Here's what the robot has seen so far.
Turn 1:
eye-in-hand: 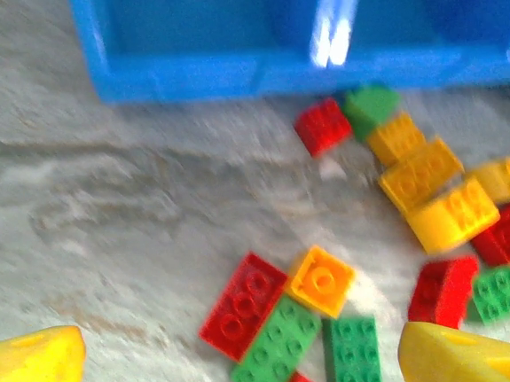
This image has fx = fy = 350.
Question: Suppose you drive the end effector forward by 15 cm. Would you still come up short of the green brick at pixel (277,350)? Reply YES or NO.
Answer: NO

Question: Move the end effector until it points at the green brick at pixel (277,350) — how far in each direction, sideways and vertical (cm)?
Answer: 3 cm right, 10 cm down

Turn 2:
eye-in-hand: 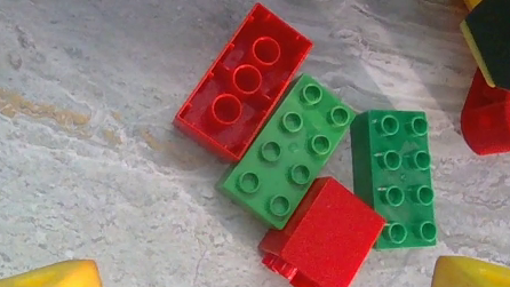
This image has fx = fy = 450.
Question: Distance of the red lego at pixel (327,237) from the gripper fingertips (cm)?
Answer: 9 cm

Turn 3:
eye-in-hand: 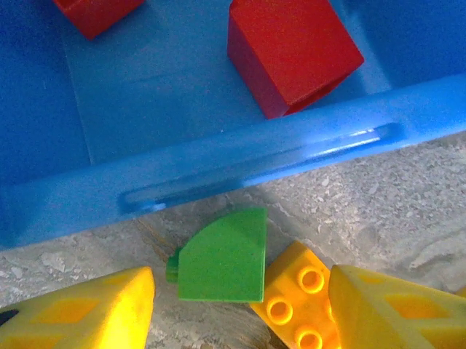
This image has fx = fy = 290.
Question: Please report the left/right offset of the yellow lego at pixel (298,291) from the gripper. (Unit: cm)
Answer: 2 cm right

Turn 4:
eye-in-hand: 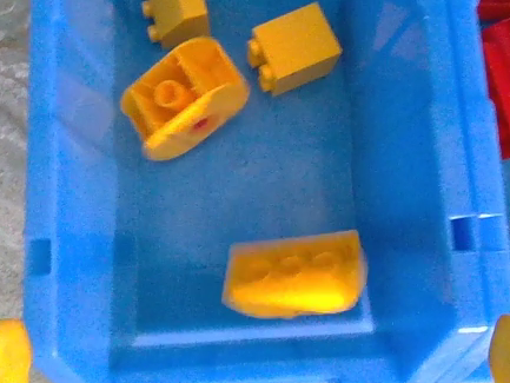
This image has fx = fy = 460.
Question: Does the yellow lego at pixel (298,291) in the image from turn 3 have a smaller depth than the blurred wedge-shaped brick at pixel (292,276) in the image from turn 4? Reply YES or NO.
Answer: YES

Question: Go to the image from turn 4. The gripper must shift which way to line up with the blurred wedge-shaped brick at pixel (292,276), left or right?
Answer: Right

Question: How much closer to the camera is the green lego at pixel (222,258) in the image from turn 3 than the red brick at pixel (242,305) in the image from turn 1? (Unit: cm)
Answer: 13 cm

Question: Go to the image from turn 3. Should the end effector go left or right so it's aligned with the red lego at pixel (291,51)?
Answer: Right

